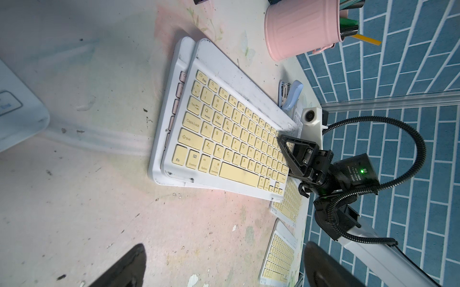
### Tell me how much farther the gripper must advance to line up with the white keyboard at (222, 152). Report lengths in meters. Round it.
Still 0.13 meters.

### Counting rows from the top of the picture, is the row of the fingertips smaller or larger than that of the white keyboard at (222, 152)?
The row number is larger for the fingertips.

